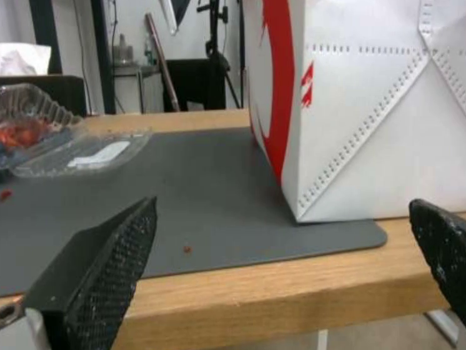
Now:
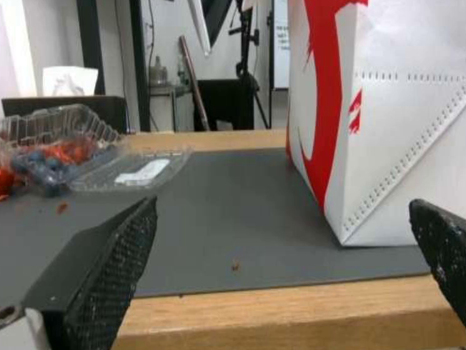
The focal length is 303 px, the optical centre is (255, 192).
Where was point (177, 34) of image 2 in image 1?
[143, 11]
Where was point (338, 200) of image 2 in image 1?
[293, 176]
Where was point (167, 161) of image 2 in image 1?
[127, 143]
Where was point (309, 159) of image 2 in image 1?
[267, 136]
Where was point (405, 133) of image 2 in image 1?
[358, 107]
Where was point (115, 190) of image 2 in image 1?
[65, 175]
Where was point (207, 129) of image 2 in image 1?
[177, 110]
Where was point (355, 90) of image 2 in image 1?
[306, 63]
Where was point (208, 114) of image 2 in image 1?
[178, 94]
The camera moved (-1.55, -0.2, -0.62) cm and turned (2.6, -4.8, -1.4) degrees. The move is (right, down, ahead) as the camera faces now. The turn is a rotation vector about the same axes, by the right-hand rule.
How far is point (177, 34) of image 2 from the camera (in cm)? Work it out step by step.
In image 1: (143, 11)
Lens distortion: small, but non-square pixels can throw off triangulation
Estimated depth ≈ 251.5 cm
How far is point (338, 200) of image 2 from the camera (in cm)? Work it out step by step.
In image 1: (293, 176)
Lens distortion: small
Without the rotation = (293, 176) rotated by (-2.6, 4.8, 1.4) degrees = (319, 191)
Disparity in x = 319 - 338 = -19 px
Pixels from centre = 319 - 255 = 64 px
Depth = (focal length * move right - pixels from centre * move ahead) / disparity = (303 * (-1.55) - 64 * (-0.62)) / (-19) = (-469.65 - (-39.68)) / (-19) = -429.97 / (-19) = 22.6 cm
